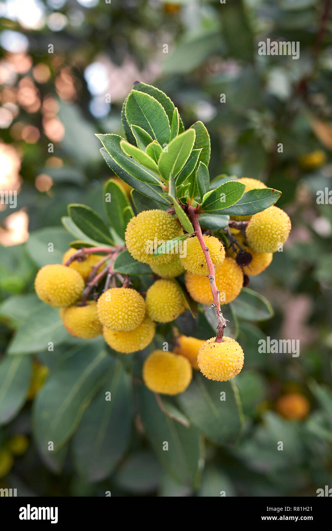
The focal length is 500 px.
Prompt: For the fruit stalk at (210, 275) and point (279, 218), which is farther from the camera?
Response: point (279, 218)

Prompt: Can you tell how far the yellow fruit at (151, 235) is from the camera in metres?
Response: 0.166

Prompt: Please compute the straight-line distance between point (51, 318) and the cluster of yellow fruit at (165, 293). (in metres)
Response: 0.095

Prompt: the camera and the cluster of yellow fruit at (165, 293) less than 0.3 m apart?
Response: yes

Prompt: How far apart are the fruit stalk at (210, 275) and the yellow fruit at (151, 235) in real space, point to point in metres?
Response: 0.027

